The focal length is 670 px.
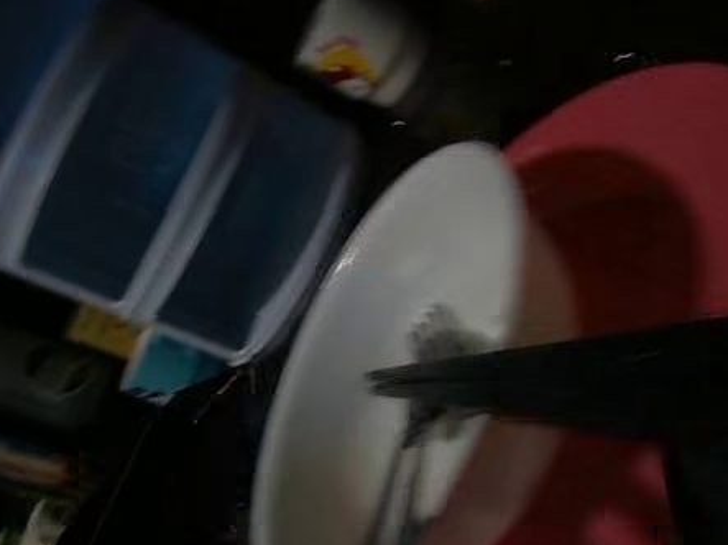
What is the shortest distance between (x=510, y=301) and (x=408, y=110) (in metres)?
0.363

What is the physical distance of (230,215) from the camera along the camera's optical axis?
514mm

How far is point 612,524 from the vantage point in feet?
0.530

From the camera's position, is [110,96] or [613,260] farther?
[110,96]

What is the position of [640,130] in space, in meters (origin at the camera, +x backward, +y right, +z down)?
(-0.205, 0.086, -0.045)

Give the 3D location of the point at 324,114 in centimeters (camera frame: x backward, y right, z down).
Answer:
(-57.2, -3.4, -13.6)

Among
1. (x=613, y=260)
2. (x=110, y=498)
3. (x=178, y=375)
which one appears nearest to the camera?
(x=110, y=498)

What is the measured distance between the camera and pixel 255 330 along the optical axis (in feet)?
1.757

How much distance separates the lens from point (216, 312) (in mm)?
541

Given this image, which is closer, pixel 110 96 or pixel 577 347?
pixel 577 347

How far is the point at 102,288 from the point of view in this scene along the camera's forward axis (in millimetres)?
505

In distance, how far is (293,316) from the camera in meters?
0.505

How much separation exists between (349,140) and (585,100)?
31.5cm

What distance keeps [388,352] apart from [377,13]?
316 millimetres

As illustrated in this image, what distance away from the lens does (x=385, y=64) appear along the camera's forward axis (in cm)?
50.6

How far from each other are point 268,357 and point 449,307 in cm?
30.3

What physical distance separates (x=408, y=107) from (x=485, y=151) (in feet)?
1.040

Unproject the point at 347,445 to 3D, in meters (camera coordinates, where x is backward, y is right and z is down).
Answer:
(-0.258, -0.006, 0.067)

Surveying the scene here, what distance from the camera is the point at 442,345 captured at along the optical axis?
0.251 m

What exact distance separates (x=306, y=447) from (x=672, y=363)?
20.0cm

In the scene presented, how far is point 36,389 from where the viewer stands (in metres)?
0.680

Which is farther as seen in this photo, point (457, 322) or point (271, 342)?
point (271, 342)

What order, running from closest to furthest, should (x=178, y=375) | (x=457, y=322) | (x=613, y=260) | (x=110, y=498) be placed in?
(x=110, y=498), (x=613, y=260), (x=457, y=322), (x=178, y=375)
